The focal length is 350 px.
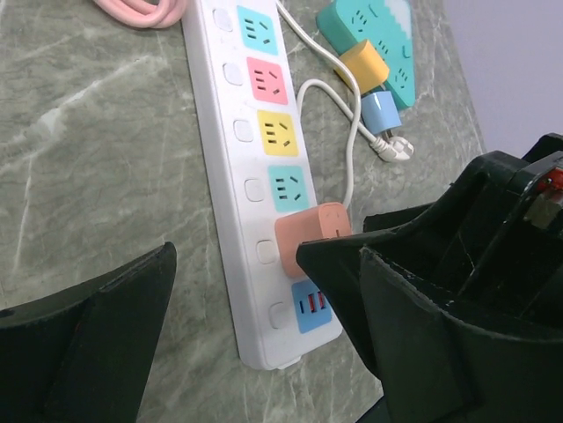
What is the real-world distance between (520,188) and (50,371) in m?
0.122

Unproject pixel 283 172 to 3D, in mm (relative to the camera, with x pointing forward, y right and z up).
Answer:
(252, 2, 30)

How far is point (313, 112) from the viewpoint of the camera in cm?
33.8

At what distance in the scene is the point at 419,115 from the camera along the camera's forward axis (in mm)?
493

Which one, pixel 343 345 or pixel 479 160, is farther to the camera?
pixel 343 345

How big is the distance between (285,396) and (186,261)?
124mm

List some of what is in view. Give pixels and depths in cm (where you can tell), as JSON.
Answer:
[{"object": "plug", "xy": [313, 234]}, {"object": "yellow adapter", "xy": [363, 63], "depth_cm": 35.4}]

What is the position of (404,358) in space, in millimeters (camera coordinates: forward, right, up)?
(96, 35, -41)

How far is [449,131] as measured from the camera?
1.830ft

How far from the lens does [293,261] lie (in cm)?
22.5

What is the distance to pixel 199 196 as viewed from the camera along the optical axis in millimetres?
238

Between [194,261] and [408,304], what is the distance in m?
0.161

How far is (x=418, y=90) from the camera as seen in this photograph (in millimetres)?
512

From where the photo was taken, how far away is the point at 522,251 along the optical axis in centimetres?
11.4

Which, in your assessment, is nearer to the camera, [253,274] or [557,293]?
[557,293]

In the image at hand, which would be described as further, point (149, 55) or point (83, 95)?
point (149, 55)

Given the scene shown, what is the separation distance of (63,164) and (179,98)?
9.1 centimetres

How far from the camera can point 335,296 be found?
0.176m
